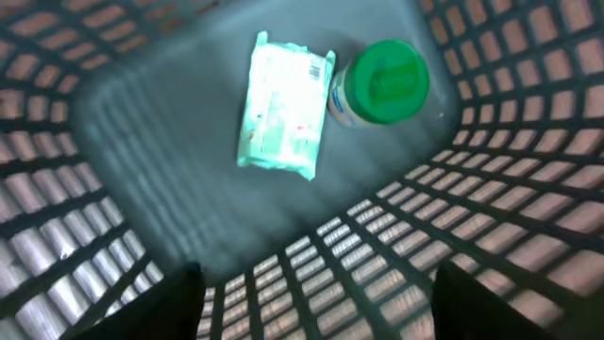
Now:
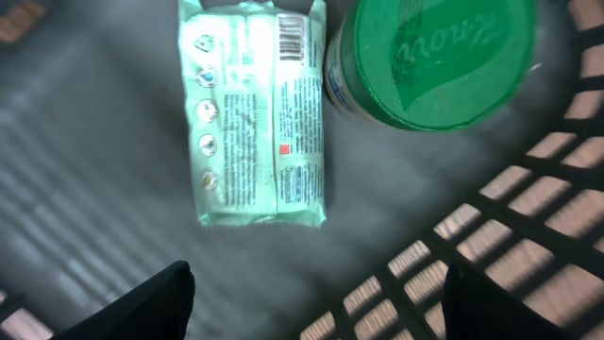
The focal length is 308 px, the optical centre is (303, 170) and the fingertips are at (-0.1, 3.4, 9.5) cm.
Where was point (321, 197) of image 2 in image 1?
[315, 162]
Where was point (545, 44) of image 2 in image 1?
[446, 104]
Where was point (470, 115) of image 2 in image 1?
[399, 117]
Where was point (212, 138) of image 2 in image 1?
[260, 113]
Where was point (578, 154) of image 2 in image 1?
[453, 159]
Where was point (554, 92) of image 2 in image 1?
[449, 130]
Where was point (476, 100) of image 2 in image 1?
[401, 111]
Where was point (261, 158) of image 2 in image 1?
[286, 130]
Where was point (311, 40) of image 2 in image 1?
[326, 72]
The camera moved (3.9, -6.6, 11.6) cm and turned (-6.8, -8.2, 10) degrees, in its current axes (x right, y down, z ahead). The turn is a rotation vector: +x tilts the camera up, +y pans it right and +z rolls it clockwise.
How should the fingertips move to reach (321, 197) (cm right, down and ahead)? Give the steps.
Same point in image 1: (315, 162)
Lens distortion: small
With the camera's turn undone = (315, 162) rotated by (6.8, 8.2, -10) degrees = (355, 119)
Parallax in y = 119 - 197 = -78 px
Pixels from centre = 119 - 170 = -51 px
Depth = (focal length × move down - pixels from centre × move ahead) / parallax = (308 × (-6.6) - (-51) × 11.6) / (-78) = (-2032.8 - (-591.6)) / (-78) = -1441.2 / (-78) = 18.5 cm
Right of the camera = (x - centre x) × depth / focal length = (321 - 303) × 18.5 / 308 = 1.1 cm
Down from the camera = (y - centre y) × depth / focal length = (197 - 170) × 18.5 / 308 = 1.6 cm
From the fingertips = (right, down, depth) - fingertips = (1.1, 1.6, 18.5) - (-0.1, 3.4, 9.5) = (1.2, -1.8, 9.0) cm
Between the fingers? no
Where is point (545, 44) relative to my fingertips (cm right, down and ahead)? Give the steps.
Same point in image 1: (446, 104)
Lens distortion: small
With the camera's turn undone = (446, 104) rotated by (6.8, 8.2, -10) degrees = (492, 26)
Parallax in x = 492 - 545 = -53 px
Pixels from centre = 492 - 303 = 189 px
Depth = (focal length × move right - pixels from centre × move ahead) / parallax = (308 × 3.9 - 189 × 11.6) / (-53) = (1201.2 - 2192.4) / (-53) = -991.2 / (-53) = 18.7 cm
Right of the camera ≈ 14.9 cm
Down from the camera ≈ -7.8 cm
From the fingertips = (right, down, depth) - fingertips = (14.9, -7.8, 18.7) - (-0.1, 3.4, 9.5) = (15.0, -11.2, 9.2) cm
Between the fingers? no
